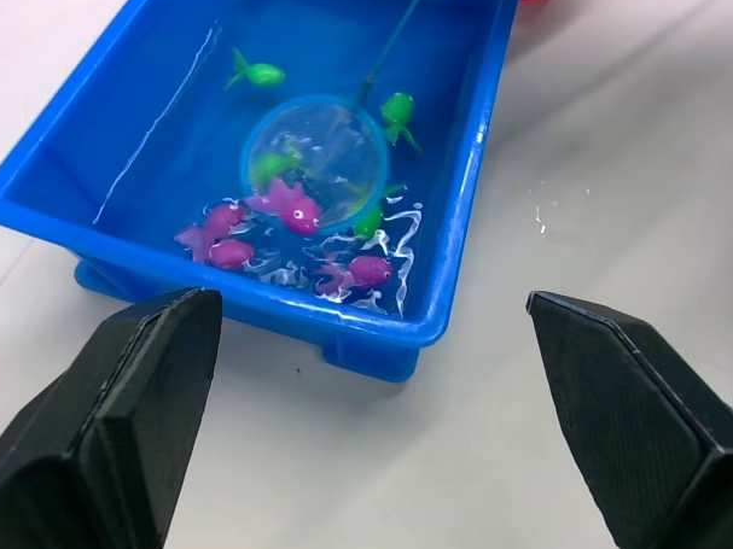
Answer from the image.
- please estimate depth for pixel column 345, row 433
- roughly 21.7 cm
- Report the depth value at pixel column 96, row 377.
- roughly 6.0 cm
- Is distance camera to pixel column 664, row 51 smaller than 60 cm? (Y/N)
- Y
